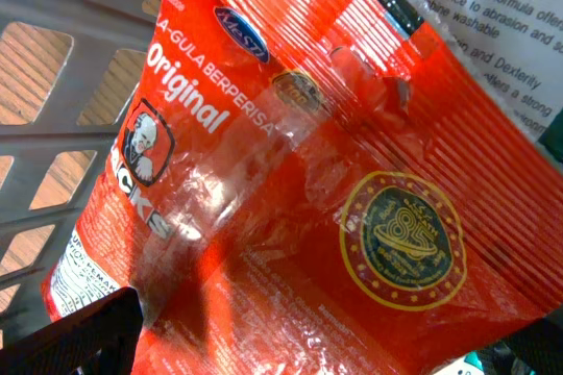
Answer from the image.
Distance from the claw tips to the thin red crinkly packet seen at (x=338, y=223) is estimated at 3.9 cm.
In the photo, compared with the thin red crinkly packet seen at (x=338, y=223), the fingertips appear lower.
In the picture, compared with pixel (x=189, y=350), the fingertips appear higher.
